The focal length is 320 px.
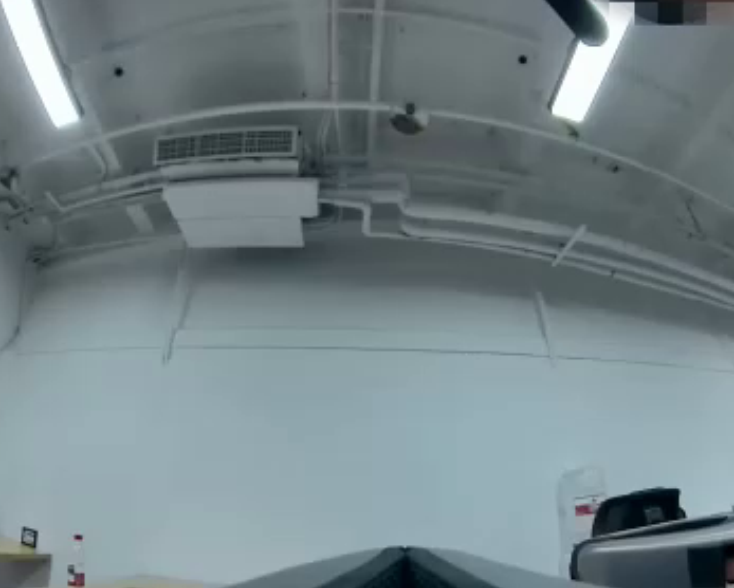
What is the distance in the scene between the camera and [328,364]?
6.585ft

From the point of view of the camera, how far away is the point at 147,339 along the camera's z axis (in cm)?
211.2

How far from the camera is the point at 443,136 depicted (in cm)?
252.4

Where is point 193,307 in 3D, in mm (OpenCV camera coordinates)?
(-1290, 52, 2317)

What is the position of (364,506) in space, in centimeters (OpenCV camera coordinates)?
(-3.5, 112.5, 146.1)

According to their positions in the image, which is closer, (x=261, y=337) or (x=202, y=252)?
(x=261, y=337)

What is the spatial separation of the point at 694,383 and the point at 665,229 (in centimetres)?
160.0

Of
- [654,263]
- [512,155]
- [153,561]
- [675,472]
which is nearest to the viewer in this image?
[153,561]

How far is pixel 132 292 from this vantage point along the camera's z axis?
2.379 metres

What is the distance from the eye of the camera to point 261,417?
5.818 feet

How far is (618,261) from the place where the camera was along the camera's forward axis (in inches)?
83.11

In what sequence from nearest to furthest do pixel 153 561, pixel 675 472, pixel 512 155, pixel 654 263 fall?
1. pixel 153 561
2. pixel 675 472
3. pixel 654 263
4. pixel 512 155

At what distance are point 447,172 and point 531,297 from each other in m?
1.181

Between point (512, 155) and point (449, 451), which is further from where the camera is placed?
point (512, 155)

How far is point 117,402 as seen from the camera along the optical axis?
1.806m

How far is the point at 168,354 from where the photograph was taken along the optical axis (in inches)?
79.72

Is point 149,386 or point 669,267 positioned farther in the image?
point 669,267

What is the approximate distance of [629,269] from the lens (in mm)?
2099

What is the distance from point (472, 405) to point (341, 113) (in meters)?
2.154

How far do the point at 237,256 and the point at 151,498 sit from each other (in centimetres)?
186.3

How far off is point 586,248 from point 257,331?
95.76 inches

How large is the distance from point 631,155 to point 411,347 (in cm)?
253.5

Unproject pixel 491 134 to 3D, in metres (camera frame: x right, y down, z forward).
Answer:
(0.959, -1.341, 2.509)
